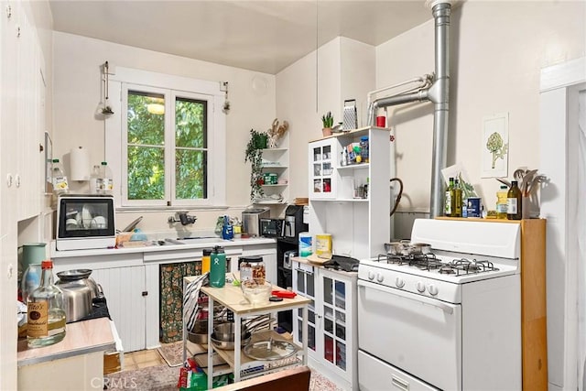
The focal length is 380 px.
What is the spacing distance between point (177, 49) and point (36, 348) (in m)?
3.35

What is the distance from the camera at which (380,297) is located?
8.09ft

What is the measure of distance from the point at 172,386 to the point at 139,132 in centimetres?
252

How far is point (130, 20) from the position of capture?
337 cm

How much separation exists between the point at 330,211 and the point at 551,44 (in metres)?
1.97

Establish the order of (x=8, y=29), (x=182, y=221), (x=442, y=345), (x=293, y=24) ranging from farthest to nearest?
(x=182, y=221) → (x=293, y=24) → (x=442, y=345) → (x=8, y=29)

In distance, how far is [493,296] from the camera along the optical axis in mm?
2102

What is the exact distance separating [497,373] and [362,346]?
2.73ft

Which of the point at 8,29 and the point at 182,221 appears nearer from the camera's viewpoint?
the point at 8,29

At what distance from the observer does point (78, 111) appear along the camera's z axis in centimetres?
371

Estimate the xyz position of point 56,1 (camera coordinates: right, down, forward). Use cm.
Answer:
(-187, -153, 303)

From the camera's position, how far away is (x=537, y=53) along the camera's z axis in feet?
8.06

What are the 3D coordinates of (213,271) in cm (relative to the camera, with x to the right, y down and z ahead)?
(-47, 45, 228)

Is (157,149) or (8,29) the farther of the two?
(157,149)

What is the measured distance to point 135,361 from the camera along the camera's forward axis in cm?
319

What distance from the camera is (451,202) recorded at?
2670 millimetres

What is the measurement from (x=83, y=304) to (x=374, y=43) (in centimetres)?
331

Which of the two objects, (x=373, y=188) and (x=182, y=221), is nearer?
(x=373, y=188)

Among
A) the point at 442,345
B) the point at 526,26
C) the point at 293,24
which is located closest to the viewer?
the point at 442,345

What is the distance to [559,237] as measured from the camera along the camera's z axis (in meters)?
2.23

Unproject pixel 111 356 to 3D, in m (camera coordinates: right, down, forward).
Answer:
(-0.75, 0.67, 1.59)

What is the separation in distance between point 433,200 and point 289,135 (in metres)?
2.05

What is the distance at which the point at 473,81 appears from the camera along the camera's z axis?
287 cm
